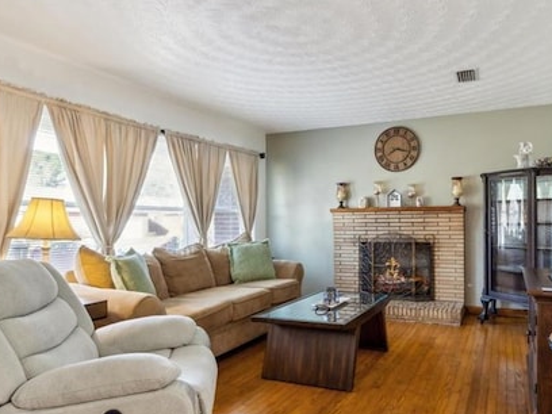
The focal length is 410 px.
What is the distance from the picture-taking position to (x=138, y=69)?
3.79 meters

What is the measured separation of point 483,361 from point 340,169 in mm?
3234

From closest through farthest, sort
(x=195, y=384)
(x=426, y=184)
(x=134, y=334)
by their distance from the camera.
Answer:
1. (x=195, y=384)
2. (x=134, y=334)
3. (x=426, y=184)

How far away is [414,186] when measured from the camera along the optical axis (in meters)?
5.13

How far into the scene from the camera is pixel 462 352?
3.33m

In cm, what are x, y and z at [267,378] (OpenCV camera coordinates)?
(-5, 126, 297)

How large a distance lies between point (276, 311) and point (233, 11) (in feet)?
6.84

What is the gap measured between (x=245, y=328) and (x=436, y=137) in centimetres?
328

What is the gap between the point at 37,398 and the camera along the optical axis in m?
1.53

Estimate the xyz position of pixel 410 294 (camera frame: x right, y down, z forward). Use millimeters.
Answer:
(1701, 1101, 4928)

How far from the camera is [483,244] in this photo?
4.61 meters

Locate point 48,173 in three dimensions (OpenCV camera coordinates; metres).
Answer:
(-1.79, -0.25, 3.57)

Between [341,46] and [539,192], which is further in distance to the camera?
[539,192]

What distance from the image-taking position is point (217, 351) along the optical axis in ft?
11.2

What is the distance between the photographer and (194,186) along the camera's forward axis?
15.9 ft

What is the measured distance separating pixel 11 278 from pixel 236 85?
2770 millimetres

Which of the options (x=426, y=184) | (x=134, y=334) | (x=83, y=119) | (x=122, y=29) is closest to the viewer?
(x=134, y=334)

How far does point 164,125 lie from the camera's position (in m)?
4.60

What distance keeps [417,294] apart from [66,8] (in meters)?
4.35

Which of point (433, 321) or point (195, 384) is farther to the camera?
point (433, 321)

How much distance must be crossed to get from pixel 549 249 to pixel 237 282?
10.9 feet

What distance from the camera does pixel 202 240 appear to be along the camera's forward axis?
4.95m
